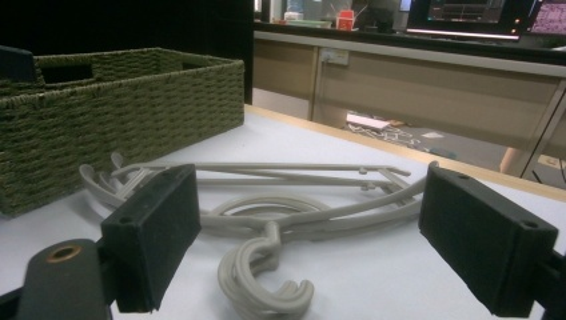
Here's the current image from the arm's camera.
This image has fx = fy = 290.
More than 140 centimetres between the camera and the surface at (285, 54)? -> yes
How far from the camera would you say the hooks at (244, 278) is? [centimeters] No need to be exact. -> 22 centimetres
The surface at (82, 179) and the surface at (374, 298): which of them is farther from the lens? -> the surface at (82, 179)
